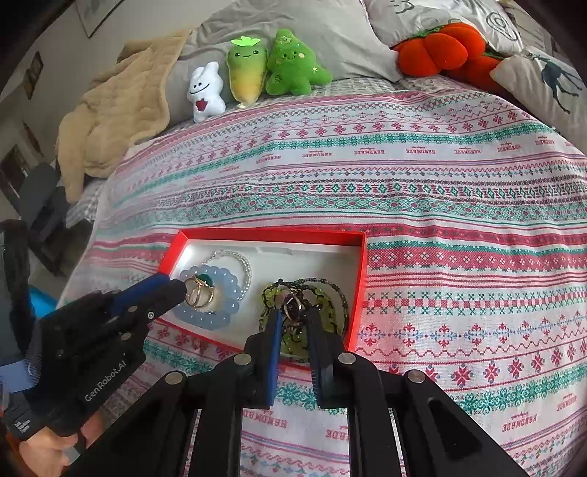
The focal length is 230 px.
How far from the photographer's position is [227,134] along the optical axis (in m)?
0.365

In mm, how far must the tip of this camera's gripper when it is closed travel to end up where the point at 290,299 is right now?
21

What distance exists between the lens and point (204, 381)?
6.9cm

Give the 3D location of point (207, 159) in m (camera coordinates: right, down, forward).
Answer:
(-0.160, -0.180, 0.365)

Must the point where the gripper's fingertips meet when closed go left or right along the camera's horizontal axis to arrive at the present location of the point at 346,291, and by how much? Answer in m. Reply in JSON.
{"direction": "right", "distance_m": 0.032}

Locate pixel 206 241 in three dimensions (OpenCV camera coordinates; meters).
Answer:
(-0.086, -0.016, 0.207)

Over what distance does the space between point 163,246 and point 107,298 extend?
0.160m

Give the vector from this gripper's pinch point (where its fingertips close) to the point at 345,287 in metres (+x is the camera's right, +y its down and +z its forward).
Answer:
(0.032, -0.017, 0.014)

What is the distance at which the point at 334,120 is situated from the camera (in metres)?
0.298

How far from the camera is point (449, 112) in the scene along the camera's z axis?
0.752ft

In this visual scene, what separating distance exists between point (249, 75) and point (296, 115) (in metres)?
0.279

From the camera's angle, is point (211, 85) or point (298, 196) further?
point (211, 85)

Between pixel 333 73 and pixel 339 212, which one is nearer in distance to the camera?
pixel 339 212

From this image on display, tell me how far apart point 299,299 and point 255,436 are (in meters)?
0.117

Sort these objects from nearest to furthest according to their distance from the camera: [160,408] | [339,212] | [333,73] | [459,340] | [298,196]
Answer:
[160,408]
[459,340]
[339,212]
[298,196]
[333,73]

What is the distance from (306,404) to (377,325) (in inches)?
3.18

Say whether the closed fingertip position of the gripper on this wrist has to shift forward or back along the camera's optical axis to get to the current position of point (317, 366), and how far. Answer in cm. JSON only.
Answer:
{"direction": "back", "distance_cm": 5.3}

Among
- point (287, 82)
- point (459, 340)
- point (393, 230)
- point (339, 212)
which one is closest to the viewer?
point (459, 340)

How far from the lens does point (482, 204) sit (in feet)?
0.599

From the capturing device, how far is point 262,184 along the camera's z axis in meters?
0.282

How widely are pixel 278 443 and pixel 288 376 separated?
0.057 meters

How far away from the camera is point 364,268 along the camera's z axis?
0.138 m

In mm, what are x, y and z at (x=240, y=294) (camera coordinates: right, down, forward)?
(-41, 28, 165)

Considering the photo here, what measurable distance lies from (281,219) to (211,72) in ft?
1.885

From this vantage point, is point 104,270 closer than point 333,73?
Yes

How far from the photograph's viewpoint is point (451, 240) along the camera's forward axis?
0.171m

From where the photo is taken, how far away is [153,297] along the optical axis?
0.129m
